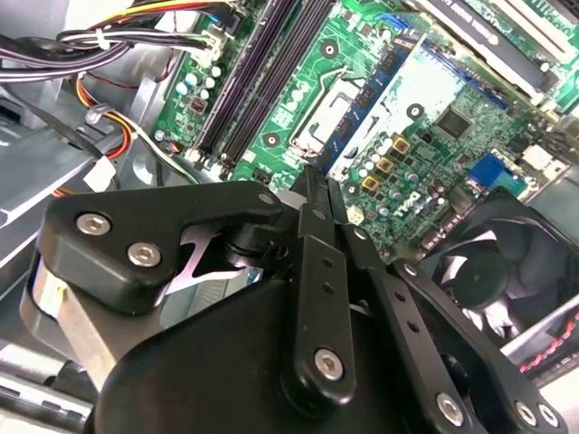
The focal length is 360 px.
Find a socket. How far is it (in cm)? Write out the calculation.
Location: (327, 99)
Endpoints: (303, 149), (352, 79)
Size in pixels = √((352 - 303)² + (149 - 79)²) = 85 px
Physical size ≈ 6.0 cm
Distance from the camera = focal length · physical size / size in pixels = 360 · 6.0 / 85 = 25.4 cm
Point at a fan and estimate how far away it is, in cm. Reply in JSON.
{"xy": [488, 270], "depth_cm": 20.4}
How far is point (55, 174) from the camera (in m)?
0.18
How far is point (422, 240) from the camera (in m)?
0.31
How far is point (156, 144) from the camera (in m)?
0.28
